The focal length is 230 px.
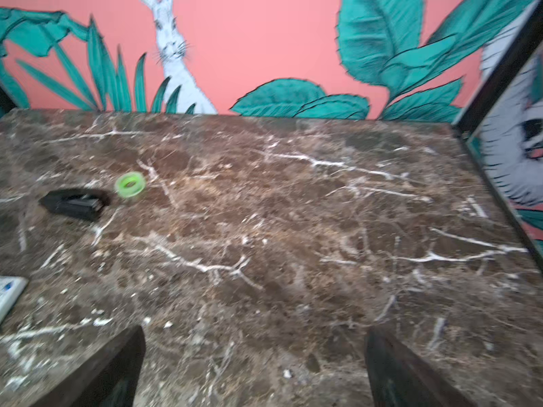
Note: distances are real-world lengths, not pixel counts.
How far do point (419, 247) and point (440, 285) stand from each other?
0.053 meters

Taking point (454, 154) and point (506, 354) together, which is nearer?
point (506, 354)

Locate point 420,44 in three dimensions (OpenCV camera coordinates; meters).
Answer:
(0.284, -0.286, 0.477)

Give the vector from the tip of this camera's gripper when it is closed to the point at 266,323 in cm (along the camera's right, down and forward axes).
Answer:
(0.2, 8.4, 18.2)

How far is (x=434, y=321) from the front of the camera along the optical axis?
0.927 feet

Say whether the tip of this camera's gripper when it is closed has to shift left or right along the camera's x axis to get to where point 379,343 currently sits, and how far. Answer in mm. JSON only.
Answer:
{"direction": "right", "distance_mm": 47}

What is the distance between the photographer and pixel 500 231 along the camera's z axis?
1.196 ft

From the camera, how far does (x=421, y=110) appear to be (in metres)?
0.563

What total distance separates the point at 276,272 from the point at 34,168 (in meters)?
0.545

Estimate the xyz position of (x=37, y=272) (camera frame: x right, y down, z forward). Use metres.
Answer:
(-0.345, 0.095, 0.304)

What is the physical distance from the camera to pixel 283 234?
0.353 metres

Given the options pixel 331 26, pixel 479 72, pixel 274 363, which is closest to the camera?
pixel 274 363

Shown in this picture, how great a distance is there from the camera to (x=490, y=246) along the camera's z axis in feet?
1.144

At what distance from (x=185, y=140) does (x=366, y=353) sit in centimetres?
50.2

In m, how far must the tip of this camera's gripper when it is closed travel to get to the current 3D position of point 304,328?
0.205

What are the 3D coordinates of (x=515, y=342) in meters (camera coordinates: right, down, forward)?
(0.269, 0.144, 0.272)

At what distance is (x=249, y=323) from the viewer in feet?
0.898

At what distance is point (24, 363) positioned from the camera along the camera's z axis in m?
0.237

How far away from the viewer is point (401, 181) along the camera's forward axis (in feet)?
1.394

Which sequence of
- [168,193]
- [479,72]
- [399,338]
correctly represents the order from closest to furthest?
[399,338]
[168,193]
[479,72]

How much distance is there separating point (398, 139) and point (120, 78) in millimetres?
668

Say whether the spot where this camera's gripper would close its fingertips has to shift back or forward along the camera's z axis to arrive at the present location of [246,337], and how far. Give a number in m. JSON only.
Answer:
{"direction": "forward", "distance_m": 0.171}

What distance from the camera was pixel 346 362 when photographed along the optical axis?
0.828ft

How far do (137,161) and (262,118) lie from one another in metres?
0.295

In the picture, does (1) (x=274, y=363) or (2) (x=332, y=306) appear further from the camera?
(2) (x=332, y=306)

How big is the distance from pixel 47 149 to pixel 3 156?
0.305 feet

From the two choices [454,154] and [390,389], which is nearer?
[390,389]
